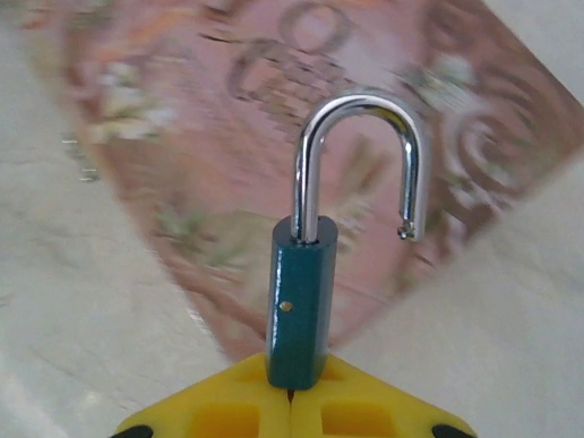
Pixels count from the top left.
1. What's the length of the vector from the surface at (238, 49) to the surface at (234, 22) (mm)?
13 mm
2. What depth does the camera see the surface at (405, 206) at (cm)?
7.8 cm
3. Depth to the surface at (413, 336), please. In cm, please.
24.6 cm
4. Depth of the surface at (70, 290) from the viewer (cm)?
24.3 cm
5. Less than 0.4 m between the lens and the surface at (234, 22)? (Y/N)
Y
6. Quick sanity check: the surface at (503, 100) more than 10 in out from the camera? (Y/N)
N
